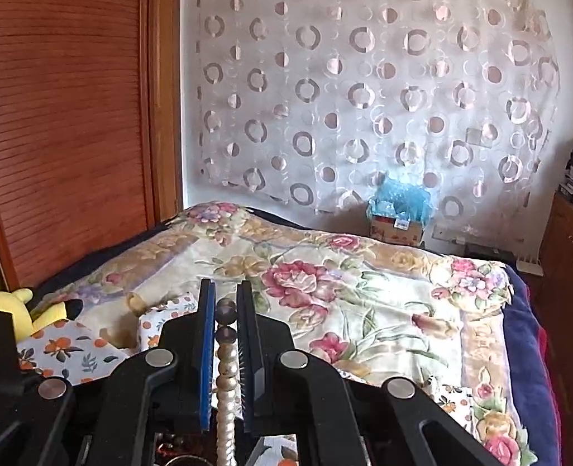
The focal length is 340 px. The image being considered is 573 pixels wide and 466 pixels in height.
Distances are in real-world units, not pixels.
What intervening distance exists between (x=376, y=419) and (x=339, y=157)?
2003 millimetres

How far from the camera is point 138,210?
1.312 meters

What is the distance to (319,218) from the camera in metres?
2.182

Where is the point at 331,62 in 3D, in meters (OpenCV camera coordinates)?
(0.286, -0.953, 1.778)

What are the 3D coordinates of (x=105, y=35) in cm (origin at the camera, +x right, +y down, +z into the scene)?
(-59.3, -67.4, 91.1)

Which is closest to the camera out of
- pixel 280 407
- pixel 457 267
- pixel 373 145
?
pixel 280 407

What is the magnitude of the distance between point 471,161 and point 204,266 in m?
1.528

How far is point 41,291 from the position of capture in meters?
0.828

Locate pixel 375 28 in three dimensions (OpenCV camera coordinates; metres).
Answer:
(0.537, -1.100, 1.619)

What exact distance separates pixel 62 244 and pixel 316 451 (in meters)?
1.177

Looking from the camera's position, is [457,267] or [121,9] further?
[457,267]

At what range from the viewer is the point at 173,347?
8.5 centimetres

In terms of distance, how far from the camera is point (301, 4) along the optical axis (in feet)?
5.504

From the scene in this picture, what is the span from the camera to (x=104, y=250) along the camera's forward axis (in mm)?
1092

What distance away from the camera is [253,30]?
71.82 inches

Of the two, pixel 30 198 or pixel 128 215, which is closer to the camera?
pixel 30 198

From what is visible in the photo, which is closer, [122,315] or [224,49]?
[122,315]

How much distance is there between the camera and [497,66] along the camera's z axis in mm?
1454

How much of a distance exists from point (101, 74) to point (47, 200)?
1.544 ft

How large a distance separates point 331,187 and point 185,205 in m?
1.089

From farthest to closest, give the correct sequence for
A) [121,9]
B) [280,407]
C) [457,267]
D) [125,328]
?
[457,267]
[121,9]
[125,328]
[280,407]

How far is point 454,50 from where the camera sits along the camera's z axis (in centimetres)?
151.6

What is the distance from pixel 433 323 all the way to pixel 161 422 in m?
1.054
